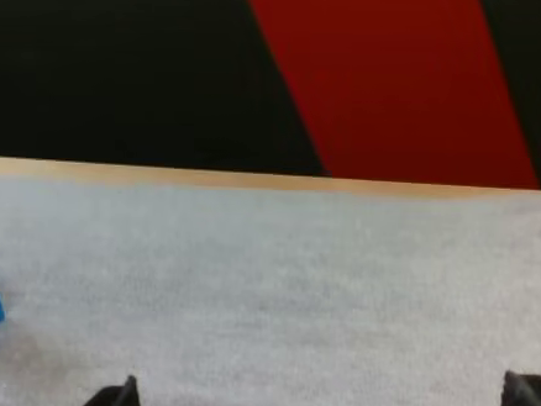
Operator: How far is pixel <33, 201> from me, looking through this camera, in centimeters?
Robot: 77.6 centimeters
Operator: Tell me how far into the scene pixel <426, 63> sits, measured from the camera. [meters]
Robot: 0.991 meters
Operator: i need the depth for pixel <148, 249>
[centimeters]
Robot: 69.0 centimeters
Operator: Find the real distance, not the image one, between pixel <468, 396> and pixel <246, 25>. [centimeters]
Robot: 64.1 centimeters
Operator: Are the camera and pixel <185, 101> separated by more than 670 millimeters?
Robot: Yep
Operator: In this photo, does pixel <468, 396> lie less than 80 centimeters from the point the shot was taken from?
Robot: Yep
